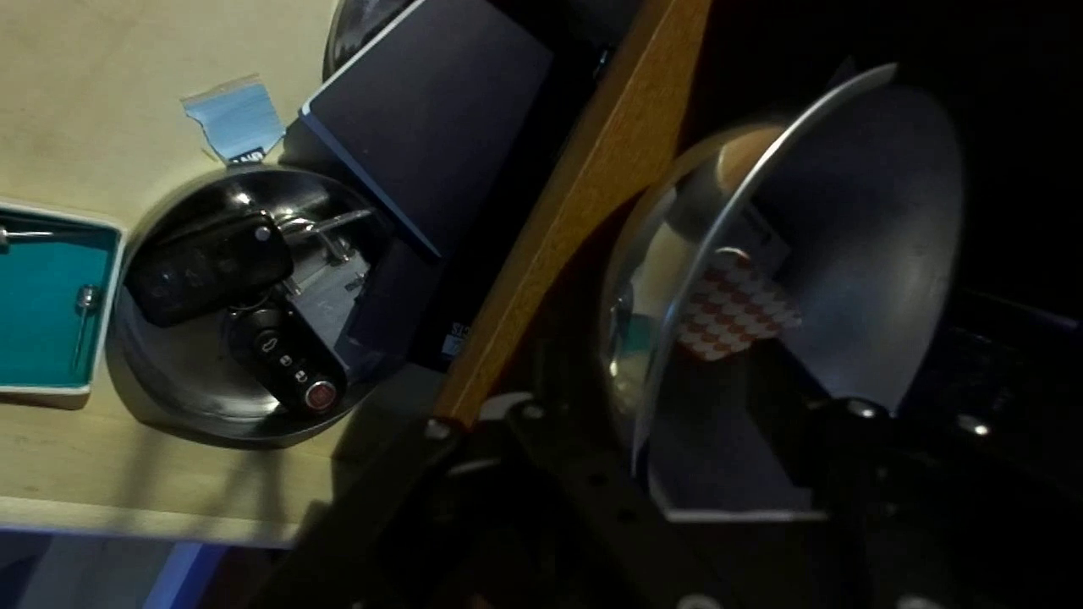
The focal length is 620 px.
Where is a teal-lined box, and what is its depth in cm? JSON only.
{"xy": [52, 314], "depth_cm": 24.4}
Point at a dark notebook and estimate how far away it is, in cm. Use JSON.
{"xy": [431, 109], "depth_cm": 29.7}
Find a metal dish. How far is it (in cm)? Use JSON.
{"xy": [245, 422], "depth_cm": 31.1}
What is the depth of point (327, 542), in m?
0.09
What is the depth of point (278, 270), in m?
0.28
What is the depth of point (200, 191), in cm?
26.3
